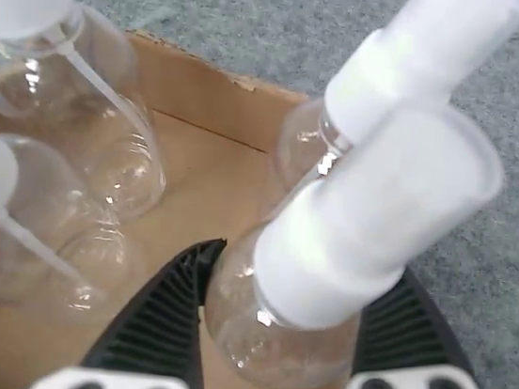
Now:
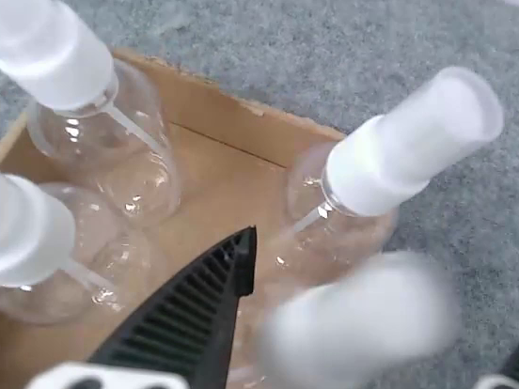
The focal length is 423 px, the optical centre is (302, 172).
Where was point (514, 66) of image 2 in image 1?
[515, 54]
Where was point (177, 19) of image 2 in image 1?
[161, 11]
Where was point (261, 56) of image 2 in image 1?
[251, 47]
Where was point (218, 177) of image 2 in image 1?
[205, 167]
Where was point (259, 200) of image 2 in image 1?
[250, 192]
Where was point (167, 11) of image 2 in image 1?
[151, 4]
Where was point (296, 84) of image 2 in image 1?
[289, 74]
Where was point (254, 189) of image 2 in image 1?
[245, 180]
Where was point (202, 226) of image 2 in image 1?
[188, 221]
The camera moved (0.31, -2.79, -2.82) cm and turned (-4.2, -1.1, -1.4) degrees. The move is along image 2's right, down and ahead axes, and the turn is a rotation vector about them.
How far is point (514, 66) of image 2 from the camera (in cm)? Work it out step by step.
Match in image 1: (515, 54)
Lens distortion: small
Without the rotation = (515, 54) rotated by (4.2, 1.1, 1.4) degrees = (534, 24)
Shift in y = 24 - 66 = -42 px
Pixels from centre = 24 - 172 = -148 px
Depth = (focal length · move down - pixels from centre · move ahead) / shift = (423 · (-2.79) - (-148) · (-2.82)) / (-42) = (-1180.17 - 417.36) / (-42) = -1597.53 / (-42) = 38.0 cm
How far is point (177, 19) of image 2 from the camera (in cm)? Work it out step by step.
Match in image 1: (161, 11)
Lens distortion: small
Without the rotation = (161, 11) rotated by (4.2, 1.1, 1.4) degrees = (170, -28)
Shift in y = -28 - 19 = -47 px
Pixels from centre = -28 - 172 = -200 px
Depth = (focal length · move down - pixels from centre · move ahead) / shift = (423 · (-2.79) - (-200) · (-2.82)) / (-47) = (-1180.17 - 564) / (-47) = -1744.17 / (-47) = 37.1 cm
